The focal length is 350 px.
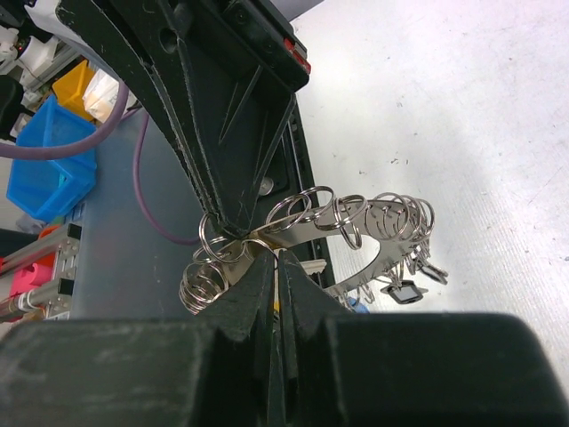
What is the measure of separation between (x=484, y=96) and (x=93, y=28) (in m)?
0.411

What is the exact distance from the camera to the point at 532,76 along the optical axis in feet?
1.261

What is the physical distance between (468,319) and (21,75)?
1.554 m

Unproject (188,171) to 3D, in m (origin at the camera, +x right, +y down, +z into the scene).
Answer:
(-0.039, -0.017, 0.147)

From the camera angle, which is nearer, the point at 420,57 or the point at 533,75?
the point at 533,75

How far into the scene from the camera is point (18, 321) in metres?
0.730

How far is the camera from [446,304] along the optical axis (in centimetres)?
34.6

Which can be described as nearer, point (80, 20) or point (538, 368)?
point (538, 368)

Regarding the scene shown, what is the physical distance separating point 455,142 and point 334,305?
1.251 feet

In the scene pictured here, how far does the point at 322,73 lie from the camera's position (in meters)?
0.550

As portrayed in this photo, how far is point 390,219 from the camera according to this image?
164mm

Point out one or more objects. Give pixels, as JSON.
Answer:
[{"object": "band", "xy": [378, 216]}, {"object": "small yellow key", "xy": [276, 307]}]

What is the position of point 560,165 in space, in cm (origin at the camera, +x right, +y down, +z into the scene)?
(27.3, -4.6, 34.0)

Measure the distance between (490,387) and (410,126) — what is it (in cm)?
45.0

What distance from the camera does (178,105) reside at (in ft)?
0.465

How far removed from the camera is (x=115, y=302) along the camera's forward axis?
602mm

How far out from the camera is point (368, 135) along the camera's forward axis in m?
0.464
